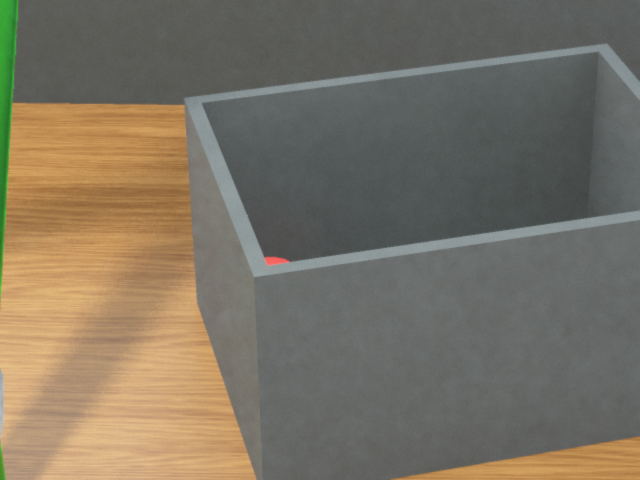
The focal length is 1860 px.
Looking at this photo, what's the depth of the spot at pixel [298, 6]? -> 7.2 ft
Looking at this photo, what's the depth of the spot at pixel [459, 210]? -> 5.8 ft
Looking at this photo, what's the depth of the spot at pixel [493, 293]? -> 4.8 ft
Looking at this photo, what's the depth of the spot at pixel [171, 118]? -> 6.8 ft
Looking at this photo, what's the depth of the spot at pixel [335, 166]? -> 5.6 ft
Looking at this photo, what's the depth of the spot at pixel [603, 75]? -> 5.6 ft
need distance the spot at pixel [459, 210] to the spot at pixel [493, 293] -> 1.0 ft
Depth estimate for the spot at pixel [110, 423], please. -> 5.3 ft
